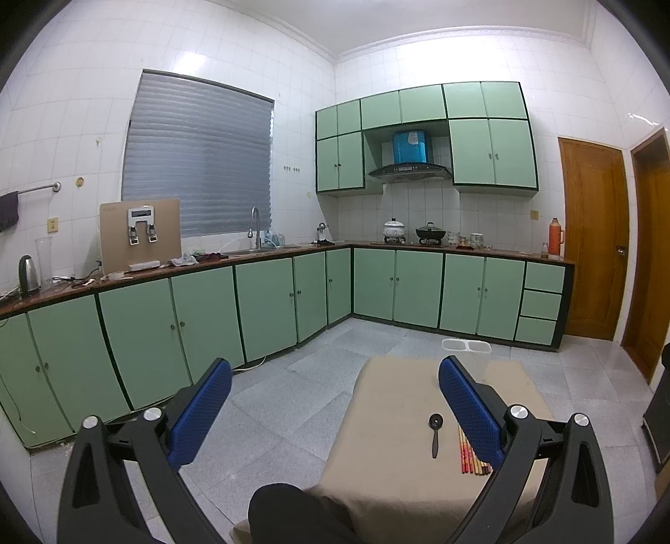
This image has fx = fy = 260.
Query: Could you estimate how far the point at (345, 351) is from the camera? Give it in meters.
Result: 1.98
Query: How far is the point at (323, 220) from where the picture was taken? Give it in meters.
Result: 3.07
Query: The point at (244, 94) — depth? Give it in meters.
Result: 1.95
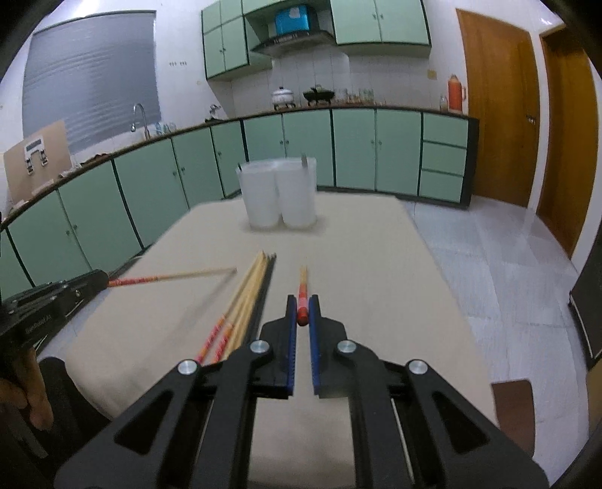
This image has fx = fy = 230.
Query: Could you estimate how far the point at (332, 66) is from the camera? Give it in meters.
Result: 1.82
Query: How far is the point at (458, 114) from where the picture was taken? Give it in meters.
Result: 1.20
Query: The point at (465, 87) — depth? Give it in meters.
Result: 1.35
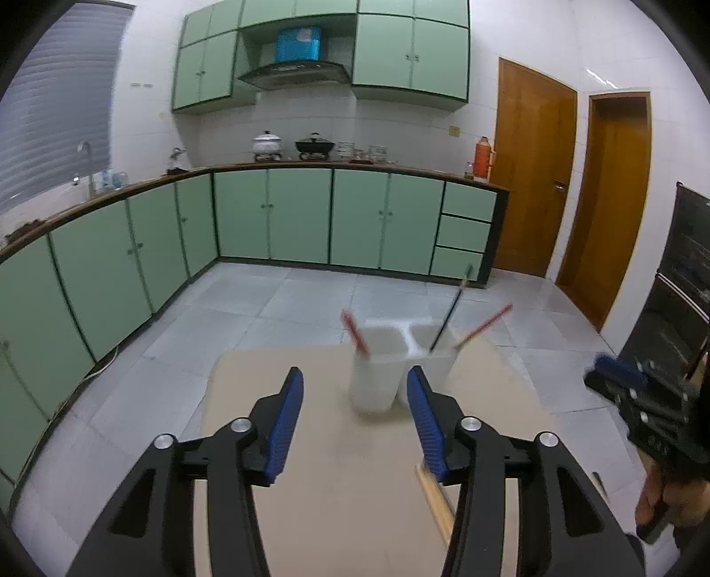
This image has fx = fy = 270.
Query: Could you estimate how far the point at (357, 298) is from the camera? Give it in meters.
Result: 1.70
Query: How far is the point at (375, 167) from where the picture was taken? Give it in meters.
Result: 1.59
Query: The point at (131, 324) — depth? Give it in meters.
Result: 1.11
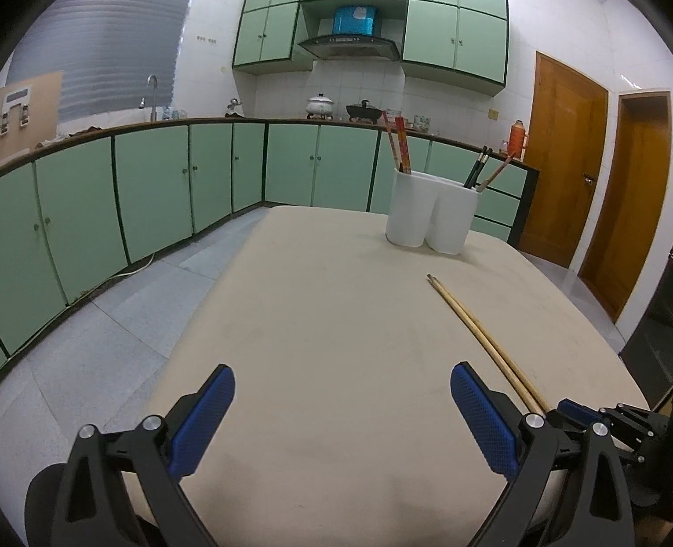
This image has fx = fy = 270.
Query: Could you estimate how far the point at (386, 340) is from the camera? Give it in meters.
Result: 0.24
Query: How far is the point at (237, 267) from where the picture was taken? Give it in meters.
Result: 0.33
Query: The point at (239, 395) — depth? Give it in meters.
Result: 0.17
